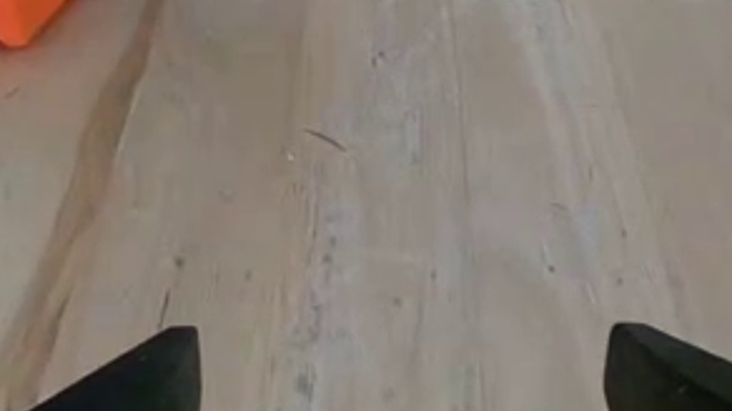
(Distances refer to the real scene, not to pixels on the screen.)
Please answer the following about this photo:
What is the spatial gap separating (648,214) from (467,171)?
4.7cm

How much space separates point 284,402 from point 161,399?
3.36 inches

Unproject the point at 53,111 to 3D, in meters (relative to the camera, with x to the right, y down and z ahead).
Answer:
(-0.087, -0.026, 0.222)

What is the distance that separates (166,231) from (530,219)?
9.0 cm

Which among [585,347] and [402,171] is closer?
[585,347]

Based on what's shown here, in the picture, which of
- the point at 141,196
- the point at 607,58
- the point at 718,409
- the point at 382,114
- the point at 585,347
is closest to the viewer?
the point at 718,409

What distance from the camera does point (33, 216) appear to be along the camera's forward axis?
0.647 ft

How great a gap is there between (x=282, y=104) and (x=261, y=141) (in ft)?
0.05

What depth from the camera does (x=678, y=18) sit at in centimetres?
26.9

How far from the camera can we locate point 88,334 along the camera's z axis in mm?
176

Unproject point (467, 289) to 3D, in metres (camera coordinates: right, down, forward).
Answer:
(0.023, 0.020, 0.191)

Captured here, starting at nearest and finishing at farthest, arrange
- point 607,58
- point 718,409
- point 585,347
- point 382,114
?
point 718,409, point 585,347, point 382,114, point 607,58

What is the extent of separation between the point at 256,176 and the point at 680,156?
0.377 feet

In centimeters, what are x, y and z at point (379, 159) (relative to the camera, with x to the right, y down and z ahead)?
(0.3, -1.2, 21.8)

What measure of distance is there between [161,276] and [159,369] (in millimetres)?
103

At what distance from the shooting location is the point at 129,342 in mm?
175

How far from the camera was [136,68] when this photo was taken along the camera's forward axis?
0.24 metres

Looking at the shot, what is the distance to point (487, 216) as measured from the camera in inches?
8.13

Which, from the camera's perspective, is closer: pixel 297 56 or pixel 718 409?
pixel 718 409

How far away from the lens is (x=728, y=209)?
0.21m

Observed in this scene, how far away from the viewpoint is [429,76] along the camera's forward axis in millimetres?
242

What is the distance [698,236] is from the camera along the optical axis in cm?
20.7

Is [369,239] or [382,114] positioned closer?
[369,239]
